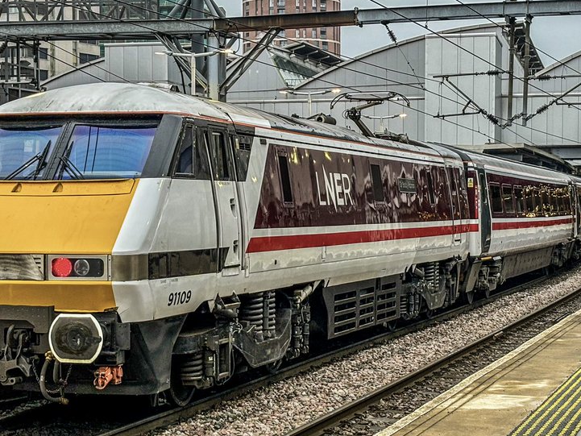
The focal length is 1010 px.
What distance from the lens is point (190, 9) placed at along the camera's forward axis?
25.6 m

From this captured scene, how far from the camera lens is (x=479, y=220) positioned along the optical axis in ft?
75.8

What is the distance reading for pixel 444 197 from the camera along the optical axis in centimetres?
2057

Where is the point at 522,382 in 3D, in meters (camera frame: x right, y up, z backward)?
(2.95, -2.09, -12.84)

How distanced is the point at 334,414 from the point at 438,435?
1591mm

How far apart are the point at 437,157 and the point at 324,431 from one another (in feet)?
34.7

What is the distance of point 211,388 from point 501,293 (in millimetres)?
15361

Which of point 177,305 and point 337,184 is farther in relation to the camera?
point 337,184

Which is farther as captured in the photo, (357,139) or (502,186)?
(502,186)

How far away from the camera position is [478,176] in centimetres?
2348

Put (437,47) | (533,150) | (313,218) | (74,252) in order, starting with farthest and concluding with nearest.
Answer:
(437,47), (533,150), (313,218), (74,252)

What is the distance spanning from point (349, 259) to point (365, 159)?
1.84 metres

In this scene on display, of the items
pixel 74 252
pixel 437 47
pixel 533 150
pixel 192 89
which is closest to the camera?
pixel 74 252

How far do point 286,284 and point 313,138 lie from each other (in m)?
2.37

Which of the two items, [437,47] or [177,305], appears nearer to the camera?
[177,305]

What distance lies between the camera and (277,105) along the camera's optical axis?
6350 centimetres

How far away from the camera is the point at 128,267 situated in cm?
952

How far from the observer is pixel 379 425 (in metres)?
11.3

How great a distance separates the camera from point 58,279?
31.5ft

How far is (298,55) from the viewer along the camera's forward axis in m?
76.3

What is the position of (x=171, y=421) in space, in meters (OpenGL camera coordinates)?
(-1.31, -2.24, -11.01)

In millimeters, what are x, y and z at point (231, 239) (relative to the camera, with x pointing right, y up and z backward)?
(-679, -251, -11586)

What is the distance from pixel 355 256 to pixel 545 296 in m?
12.2
